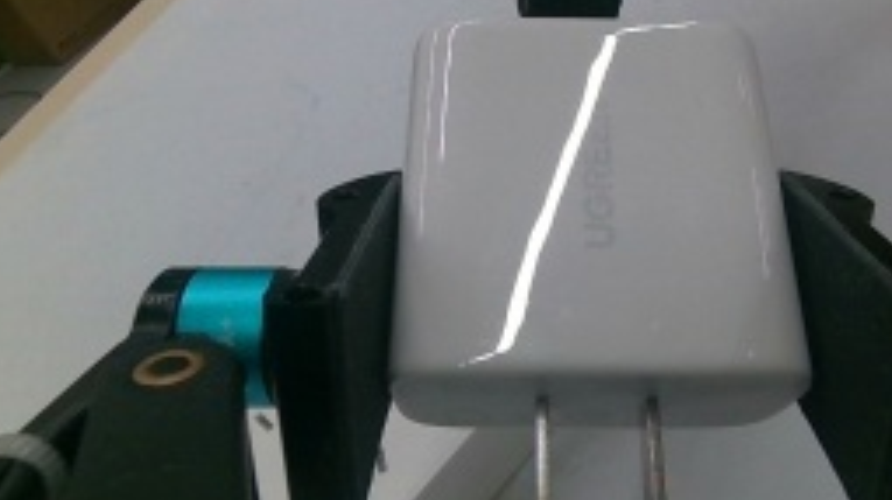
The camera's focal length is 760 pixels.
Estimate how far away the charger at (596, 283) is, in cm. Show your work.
True span ≈ 4.7 cm
Endpoints: (397, 283), (792, 283)
Span in the image = 792 − 397 = 395 px
Distance = focal length × true span / span in the image = 760 × 4.7 / 395 = 9.0 cm
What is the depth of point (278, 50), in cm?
44.2
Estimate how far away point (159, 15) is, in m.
0.535
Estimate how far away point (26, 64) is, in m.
2.301
